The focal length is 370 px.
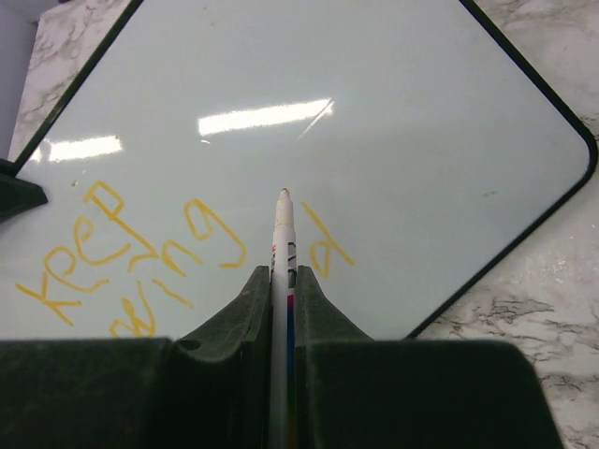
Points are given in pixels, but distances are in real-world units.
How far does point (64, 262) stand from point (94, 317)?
0.048 meters

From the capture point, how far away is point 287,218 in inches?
6.53

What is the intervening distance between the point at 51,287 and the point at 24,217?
56 mm

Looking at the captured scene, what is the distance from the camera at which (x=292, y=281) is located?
13.3 cm

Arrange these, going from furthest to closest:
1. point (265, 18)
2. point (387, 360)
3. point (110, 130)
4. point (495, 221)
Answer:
point (495, 221) → point (110, 130) → point (265, 18) → point (387, 360)

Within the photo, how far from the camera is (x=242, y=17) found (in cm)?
22.0

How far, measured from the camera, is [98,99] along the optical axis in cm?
24.4

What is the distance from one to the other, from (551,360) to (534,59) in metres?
0.237

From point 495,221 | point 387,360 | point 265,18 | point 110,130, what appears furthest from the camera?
point 495,221

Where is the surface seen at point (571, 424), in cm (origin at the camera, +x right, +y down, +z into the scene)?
(18.1, 13.3, 24.4)

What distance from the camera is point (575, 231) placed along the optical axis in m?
0.264

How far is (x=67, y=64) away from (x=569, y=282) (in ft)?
2.522

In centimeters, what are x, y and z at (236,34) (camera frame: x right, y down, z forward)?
(-4.0, -11.8, 22.4)

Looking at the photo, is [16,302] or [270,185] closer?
[270,185]

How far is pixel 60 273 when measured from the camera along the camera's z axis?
10.82 inches

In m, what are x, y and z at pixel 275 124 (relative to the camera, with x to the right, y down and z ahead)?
(-0.017, -0.066, 0.240)

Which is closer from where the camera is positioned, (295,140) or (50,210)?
(295,140)

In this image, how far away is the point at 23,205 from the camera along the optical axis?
25.8cm

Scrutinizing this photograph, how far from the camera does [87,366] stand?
35 millimetres

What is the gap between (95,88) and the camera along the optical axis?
24.3 cm

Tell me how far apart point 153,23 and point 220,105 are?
0.207 ft

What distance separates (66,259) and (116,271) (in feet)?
0.130

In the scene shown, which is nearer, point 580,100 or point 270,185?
point 270,185
